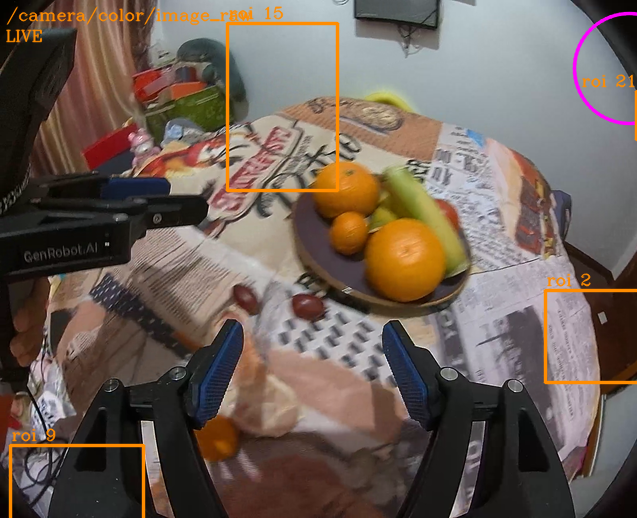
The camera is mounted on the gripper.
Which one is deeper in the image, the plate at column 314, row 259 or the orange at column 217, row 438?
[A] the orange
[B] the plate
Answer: B
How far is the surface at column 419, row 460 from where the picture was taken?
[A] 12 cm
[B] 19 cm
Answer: A
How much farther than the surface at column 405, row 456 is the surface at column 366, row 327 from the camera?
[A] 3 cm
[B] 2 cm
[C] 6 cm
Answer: C
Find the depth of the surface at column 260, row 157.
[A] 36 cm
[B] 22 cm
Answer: A
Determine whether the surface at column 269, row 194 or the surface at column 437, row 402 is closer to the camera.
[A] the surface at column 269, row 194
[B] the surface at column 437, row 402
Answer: B
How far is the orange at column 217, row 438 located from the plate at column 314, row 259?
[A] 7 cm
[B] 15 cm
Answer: B
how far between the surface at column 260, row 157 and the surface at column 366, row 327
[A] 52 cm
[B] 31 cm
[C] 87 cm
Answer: B
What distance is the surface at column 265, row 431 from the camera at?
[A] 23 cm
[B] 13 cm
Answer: B
